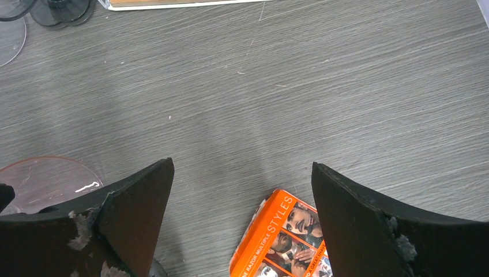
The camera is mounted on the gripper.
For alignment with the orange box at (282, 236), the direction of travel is right.
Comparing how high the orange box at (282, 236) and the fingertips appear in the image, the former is lower.
